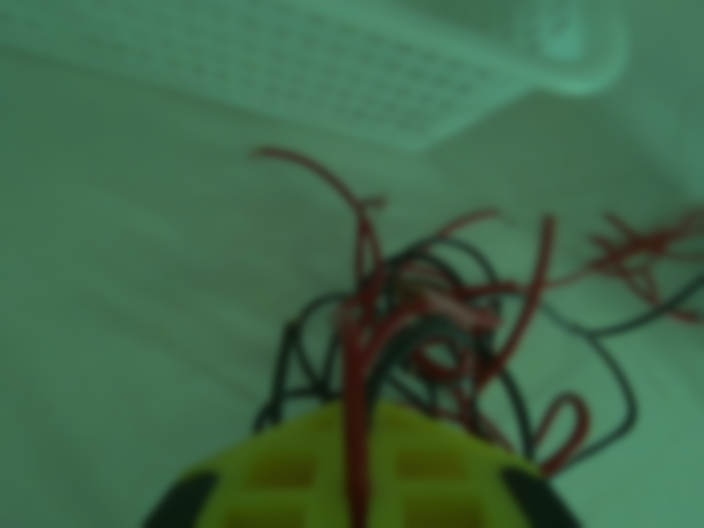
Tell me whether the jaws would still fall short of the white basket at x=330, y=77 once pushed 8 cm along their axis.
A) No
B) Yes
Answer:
B) Yes
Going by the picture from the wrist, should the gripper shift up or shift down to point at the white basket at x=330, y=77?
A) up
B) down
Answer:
A) up
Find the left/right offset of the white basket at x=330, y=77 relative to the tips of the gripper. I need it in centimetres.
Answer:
left 1.1 cm
